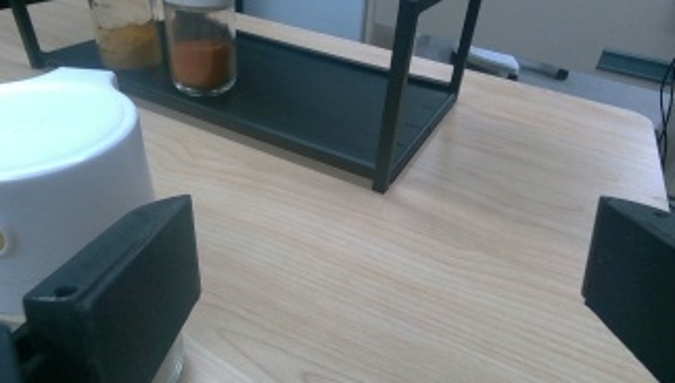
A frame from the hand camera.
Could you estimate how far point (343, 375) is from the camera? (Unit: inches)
approximately 9.1 in
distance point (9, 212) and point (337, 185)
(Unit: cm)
approximately 26.0 cm
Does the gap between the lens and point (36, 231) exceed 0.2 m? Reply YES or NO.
NO
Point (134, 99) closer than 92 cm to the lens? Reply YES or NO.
YES
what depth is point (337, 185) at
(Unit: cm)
approximately 37.1 cm
